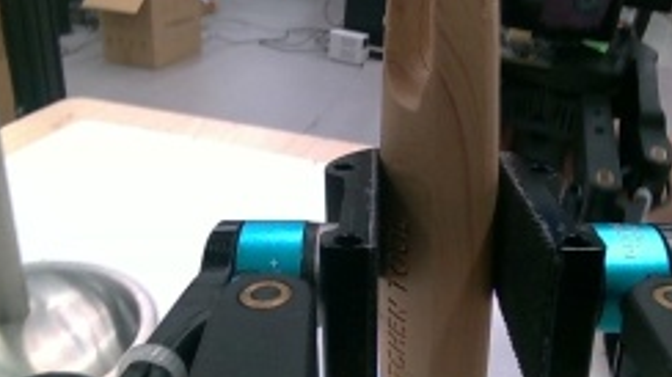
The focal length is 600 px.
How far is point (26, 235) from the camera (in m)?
0.426
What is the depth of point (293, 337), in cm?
6.2
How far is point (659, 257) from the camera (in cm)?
7.7
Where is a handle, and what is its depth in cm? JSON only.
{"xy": [436, 105], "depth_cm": 8.6}
